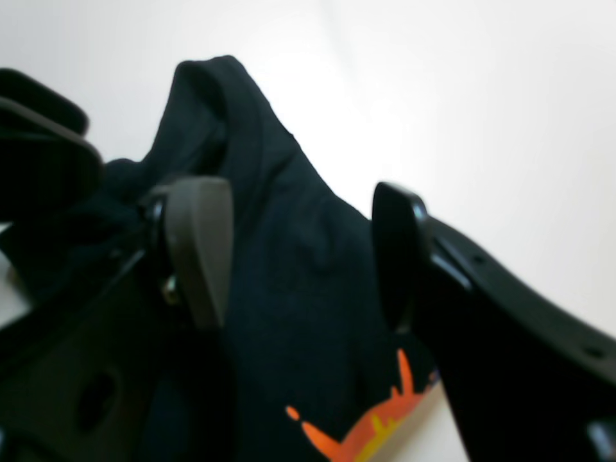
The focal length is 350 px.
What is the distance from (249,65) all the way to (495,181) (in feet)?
0.709

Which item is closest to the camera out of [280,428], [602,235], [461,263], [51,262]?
[461,263]

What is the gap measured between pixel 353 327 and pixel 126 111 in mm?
236

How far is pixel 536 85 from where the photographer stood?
30.7cm

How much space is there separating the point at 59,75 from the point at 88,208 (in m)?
0.144

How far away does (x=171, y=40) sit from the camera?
29.8 cm

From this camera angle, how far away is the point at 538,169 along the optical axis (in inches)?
10.79

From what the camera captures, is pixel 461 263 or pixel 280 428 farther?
pixel 280 428

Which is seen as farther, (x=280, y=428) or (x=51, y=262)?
(x=51, y=262)

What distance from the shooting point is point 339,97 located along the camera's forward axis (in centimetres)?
28.7

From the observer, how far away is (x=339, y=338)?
16.0 centimetres

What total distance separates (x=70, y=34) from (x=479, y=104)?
350 millimetres

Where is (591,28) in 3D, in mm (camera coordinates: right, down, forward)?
(272, -194, 339)

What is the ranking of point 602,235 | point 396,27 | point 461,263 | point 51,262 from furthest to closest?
point 396,27
point 602,235
point 51,262
point 461,263

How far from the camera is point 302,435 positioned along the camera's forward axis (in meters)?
0.147

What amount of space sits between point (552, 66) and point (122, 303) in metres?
0.390

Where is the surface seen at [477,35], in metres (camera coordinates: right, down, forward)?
(0.155, -0.179, 0.324)

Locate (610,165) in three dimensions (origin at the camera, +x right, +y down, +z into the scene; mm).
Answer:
(239, -52, 281)

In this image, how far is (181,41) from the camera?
298mm

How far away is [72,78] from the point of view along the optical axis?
0.907 feet

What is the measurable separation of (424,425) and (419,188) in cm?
15.5

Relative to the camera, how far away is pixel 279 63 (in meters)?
0.296

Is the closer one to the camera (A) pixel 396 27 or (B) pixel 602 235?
(B) pixel 602 235
